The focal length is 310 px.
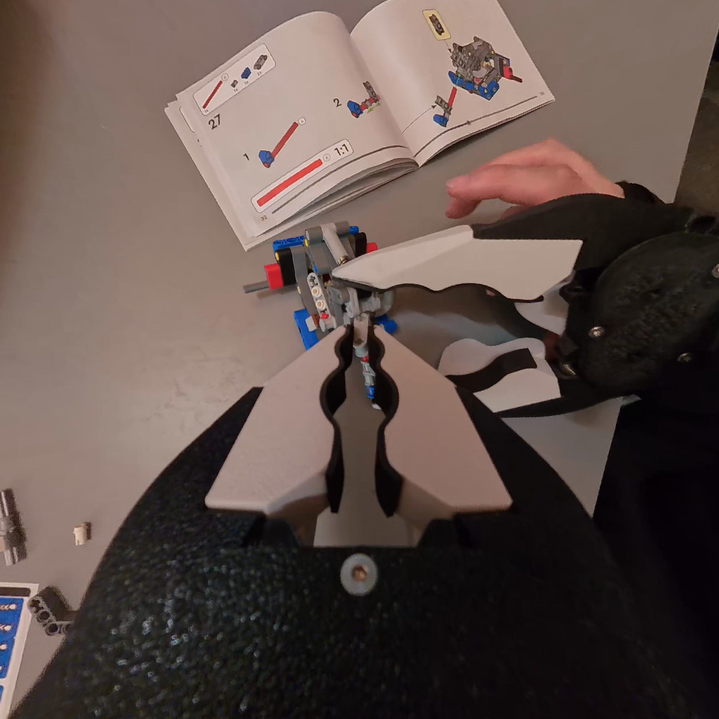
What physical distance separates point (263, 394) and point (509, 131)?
0.277m

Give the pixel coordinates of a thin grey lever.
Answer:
(363,329)

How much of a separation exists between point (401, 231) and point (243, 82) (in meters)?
0.134

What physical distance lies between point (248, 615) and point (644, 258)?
0.160 meters

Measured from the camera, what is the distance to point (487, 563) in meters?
0.051

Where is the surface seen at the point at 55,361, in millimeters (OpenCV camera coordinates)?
(-176, 1, 180)

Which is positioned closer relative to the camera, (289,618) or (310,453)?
(289,618)

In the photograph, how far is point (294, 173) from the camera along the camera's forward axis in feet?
0.635

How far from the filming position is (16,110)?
187 mm

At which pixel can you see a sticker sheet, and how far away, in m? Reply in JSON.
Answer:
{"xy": [9, 631], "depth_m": 0.166}

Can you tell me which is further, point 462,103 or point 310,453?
point 462,103

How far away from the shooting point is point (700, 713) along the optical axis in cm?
17.4

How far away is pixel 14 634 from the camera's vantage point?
166mm

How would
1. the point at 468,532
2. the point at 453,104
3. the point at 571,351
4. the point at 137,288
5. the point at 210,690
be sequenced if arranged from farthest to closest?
the point at 453,104 > the point at 137,288 > the point at 571,351 > the point at 468,532 > the point at 210,690

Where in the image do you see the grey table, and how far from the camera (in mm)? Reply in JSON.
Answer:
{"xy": [113, 272], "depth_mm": 188}

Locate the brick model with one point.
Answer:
[324, 281]

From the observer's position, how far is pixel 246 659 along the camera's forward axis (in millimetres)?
41

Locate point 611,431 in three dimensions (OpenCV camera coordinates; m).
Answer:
(0.190, 0.054, 0.231)

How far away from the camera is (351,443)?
202 mm

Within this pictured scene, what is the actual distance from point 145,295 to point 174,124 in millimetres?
113

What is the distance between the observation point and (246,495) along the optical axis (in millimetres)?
66

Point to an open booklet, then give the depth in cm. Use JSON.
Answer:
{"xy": [312, 113], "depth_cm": 19.2}
